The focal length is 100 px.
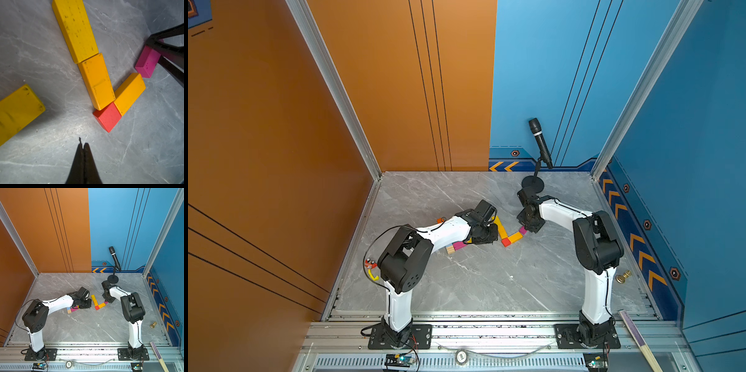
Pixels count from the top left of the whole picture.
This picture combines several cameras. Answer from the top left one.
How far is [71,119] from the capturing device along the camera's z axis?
0.430ft

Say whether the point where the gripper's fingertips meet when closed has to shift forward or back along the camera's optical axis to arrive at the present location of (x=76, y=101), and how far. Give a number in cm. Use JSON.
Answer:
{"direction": "forward", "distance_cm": 3.5}

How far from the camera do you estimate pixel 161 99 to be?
0.748ft

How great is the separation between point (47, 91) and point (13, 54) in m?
0.045

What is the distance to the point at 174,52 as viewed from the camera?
13.6 cm

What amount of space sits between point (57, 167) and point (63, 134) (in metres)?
0.042

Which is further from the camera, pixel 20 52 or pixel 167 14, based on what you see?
pixel 167 14

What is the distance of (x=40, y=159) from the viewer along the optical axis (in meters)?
0.118

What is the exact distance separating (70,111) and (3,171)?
0.089 m

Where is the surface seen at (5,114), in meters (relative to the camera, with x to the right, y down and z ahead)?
(-0.074, 0.018, 0.083)

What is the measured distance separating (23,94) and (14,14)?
0.069 m

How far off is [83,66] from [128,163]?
0.193 metres

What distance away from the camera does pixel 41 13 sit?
0.098 m

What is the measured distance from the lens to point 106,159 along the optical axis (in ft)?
0.565

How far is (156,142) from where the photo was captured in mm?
242

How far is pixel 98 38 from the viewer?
134 millimetres

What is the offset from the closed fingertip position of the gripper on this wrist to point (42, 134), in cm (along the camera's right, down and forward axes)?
(-5.0, -0.4, 2.0)

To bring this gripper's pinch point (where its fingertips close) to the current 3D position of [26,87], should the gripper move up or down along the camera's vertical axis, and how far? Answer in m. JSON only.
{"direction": "up", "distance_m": 0.053}

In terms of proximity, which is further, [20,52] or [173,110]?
[173,110]

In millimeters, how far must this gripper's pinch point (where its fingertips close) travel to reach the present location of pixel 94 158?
80

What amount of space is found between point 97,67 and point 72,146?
10.2 centimetres

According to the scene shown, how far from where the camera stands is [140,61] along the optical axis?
0.170 meters

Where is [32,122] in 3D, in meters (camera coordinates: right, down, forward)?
(-0.065, 0.031, 0.108)

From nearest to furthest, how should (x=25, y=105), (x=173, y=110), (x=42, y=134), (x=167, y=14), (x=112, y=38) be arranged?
1. (x=25, y=105)
2. (x=42, y=134)
3. (x=112, y=38)
4. (x=167, y=14)
5. (x=173, y=110)

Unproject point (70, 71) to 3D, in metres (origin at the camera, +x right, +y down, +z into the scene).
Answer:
(-0.026, -0.023, 0.122)

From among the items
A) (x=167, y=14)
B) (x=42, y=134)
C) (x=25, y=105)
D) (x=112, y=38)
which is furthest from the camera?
(x=167, y=14)

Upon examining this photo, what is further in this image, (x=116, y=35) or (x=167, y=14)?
(x=167, y=14)
